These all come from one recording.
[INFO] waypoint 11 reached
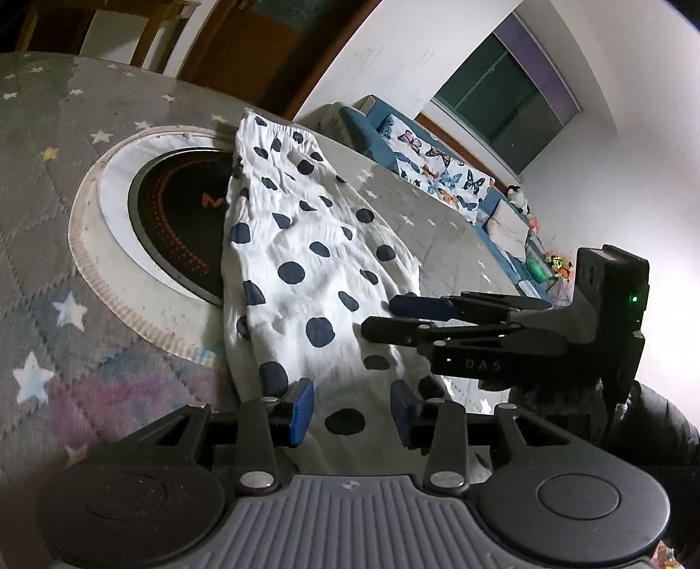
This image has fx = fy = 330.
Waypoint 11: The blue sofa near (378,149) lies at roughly 56.0 inches from the camera.
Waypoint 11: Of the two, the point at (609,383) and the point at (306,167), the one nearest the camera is the point at (609,383).
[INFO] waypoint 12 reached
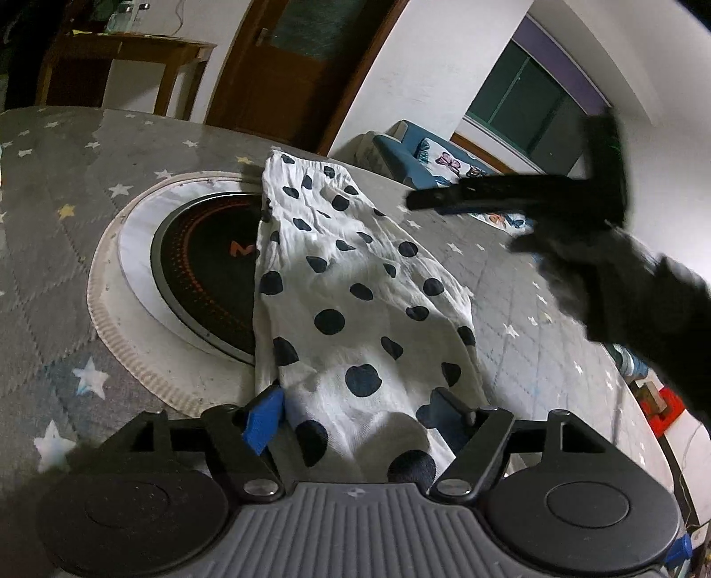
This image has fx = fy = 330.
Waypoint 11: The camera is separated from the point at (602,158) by 97.4 inches.
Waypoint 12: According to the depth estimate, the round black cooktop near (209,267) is 8.9 inches from the camera.
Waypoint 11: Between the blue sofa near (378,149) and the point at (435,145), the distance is 37.4 inches.
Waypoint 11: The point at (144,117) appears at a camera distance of 10.3 inches.
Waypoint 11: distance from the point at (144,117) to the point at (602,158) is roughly 155.7 inches
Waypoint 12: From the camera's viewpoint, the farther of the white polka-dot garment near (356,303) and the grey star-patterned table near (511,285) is the grey star-patterned table.
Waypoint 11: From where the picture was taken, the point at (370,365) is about 8.3 inches away.
